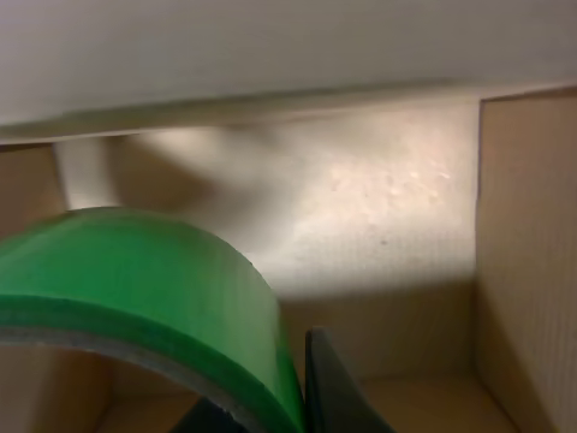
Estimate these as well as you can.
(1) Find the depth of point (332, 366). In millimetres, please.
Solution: 71 millimetres
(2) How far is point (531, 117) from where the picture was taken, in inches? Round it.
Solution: 5 inches
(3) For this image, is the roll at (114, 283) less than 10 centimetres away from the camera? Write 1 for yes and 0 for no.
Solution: 1
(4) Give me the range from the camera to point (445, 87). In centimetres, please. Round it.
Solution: 7 centimetres
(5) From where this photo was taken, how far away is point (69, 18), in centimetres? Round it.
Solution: 8 centimetres
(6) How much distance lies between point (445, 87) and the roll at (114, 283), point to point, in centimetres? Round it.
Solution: 7 centimetres
